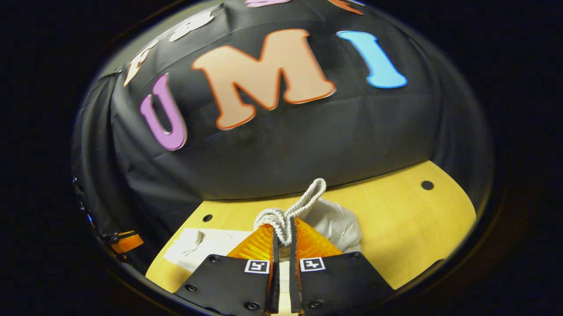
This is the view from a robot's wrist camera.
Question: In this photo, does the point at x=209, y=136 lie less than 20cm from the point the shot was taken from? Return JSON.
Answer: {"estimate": false}

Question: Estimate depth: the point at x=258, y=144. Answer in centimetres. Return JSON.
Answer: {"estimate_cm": 41.8}

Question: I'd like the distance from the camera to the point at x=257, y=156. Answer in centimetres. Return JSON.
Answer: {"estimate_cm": 44.1}

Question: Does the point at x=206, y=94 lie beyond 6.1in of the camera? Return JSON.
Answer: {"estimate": true}

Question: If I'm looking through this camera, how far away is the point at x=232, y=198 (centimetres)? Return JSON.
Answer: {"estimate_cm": 54.3}

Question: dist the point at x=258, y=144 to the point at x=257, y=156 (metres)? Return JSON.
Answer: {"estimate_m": 0.046}

